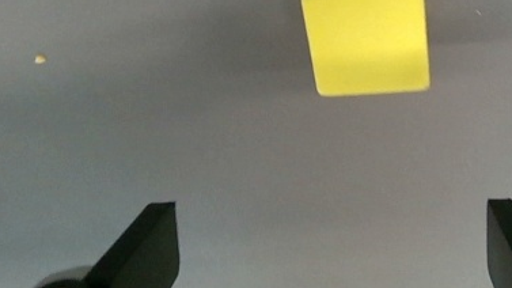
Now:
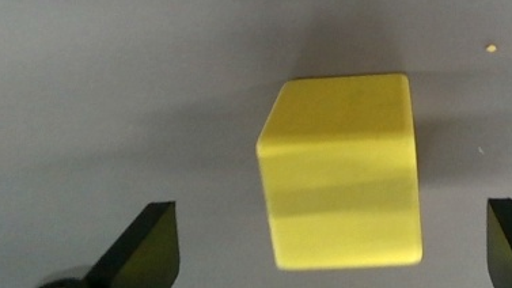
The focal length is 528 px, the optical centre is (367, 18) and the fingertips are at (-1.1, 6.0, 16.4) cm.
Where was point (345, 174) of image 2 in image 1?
[369, 19]
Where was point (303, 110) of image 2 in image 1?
out of view
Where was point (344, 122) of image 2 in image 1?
out of view
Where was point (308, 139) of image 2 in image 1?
out of view
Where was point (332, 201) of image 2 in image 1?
[359, 42]
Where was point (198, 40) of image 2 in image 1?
out of view
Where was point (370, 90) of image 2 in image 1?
out of view
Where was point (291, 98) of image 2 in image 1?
out of view
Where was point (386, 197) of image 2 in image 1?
[401, 38]
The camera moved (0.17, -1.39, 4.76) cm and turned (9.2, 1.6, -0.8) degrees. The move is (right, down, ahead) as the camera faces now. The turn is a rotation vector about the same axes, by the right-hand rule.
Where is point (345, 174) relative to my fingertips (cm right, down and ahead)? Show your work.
Same point in image 1: (369, 19)
Lens distortion: small
Corrected for the turn = (369, 19) rotated by (-9.2, -1.6, 0.8) degrees = (354, 104)
Disparity in y = 104 − 174 = -70 px
Pixels from centre = 104 − 18 = 86 px
Depth = (focal length × move down − pixels from centre × move ahead) / disparity = (528 × (-1.39) − 86 × 4.76) / (-70) = (-733.92 − 409.36) / (-70) = -1143.28 / (-70) = 16.3 cm
Right of the camera = (x − centre x) × depth / focal length = (345 − 367) × 16.3 / 528 = -0.7 cm
Down from the camera = (y − centre y) × depth / focal length = (174 − 18) × 16.3 / 528 = 4.8 cm
Offset = (right, down, depth) − fingertips = (-0.7, 4.8, 16.3) − (-1.1, 6.0, 16.4) = (0.4, -1.2, -0.1) cm
Is that point where the fingertips would close? maybe
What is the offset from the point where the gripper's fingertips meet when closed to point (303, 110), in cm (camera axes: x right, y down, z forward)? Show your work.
Same point in image 1: out of view, so can't triangulate
Depth by eye ≈ 18.4 cm
Right of the camera = (x − centre x) × depth / focal length = (303 − 367) × 18.4 / 528 = -2.2 cm
Down from the camera = (y − centre y) × depth / focal length = (110 − 18) × 18.4 / 528 = 3.2 cm
Offset = (right, down, depth) − fingertips = (-2.2, 3.2, 18.4) − (-1.1, 6.0, 16.4) = (-1.1, -2.8, 2.0) cm
Is that point where the fingertips would close? no
